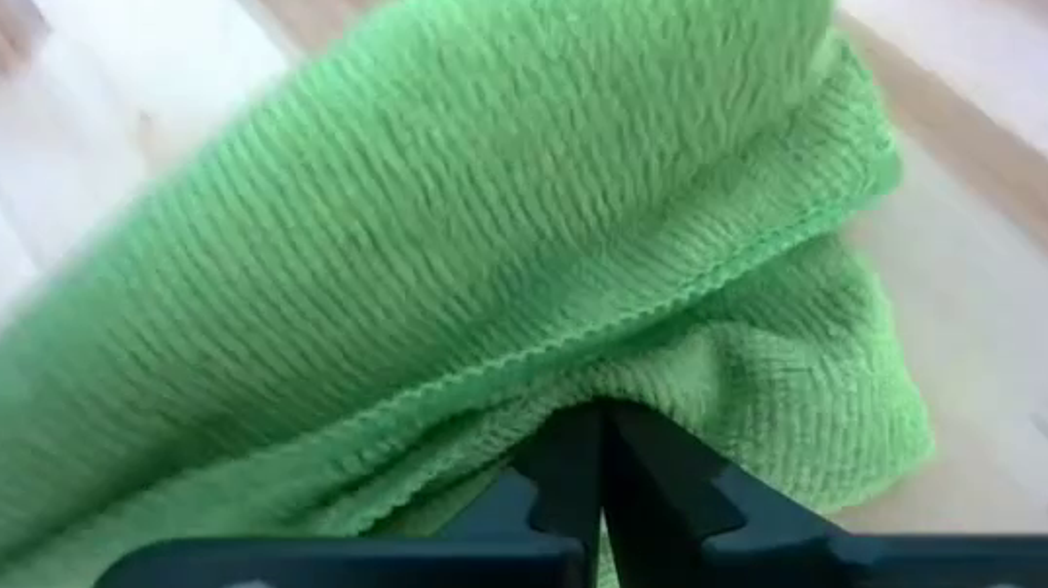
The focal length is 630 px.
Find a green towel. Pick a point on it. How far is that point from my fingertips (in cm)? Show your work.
Where the fingertips would meet: pixel (593, 413), depth ≈ 11.0 cm
Green towel: pixel (497, 230), depth ≈ 8.6 cm
Forward = object depth - fingertip depth = 8.6 - 11.0 = -2.4 cm
Right of the fingertips ≈ -1.5 cm
Down from the fingertips ≈ -2.9 cm
Total distance = sqrt(forward^2 + right^2 + down^2) = sqrt((-2.4)^2 + (-1.5)^2 + (-2.9)^2) = 4.1 cm
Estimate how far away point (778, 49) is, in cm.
8.6
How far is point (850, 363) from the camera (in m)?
0.097
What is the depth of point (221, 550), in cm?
3.5
